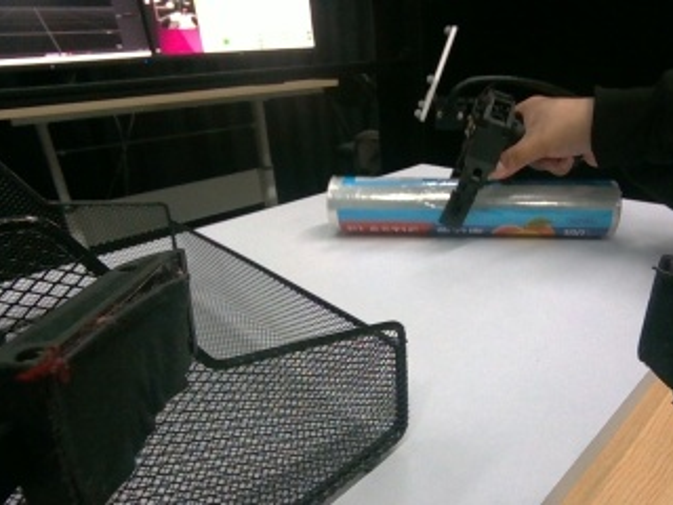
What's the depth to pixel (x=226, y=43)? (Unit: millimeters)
1790
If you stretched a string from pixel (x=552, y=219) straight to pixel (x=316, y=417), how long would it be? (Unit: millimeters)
364
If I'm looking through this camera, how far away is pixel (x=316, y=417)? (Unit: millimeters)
193
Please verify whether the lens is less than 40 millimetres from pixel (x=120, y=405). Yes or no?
No
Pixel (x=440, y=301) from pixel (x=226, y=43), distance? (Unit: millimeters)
1727
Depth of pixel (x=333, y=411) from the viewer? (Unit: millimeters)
199
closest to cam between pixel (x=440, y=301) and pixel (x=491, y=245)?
pixel (x=440, y=301)
